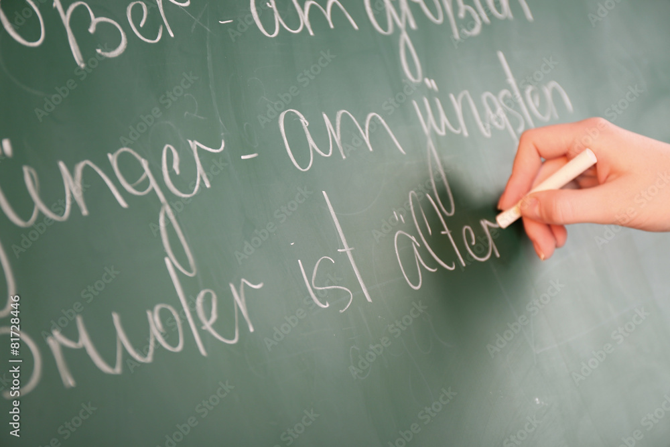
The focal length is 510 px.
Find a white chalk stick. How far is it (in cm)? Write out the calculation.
Position in the image: (552, 183)
Opposite edges: (498, 222), (595, 154)
Size in pixels = sqrt((595 - 498)**2 + (222 - 154)**2) = 118 px
Physical size ~ 7.3 cm
Depth = focal length * physical size / size in pixels = 510 * 7.3 / 118 = 31.6 cm
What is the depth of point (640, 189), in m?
0.30
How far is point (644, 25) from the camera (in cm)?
40.1
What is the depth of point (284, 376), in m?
0.28
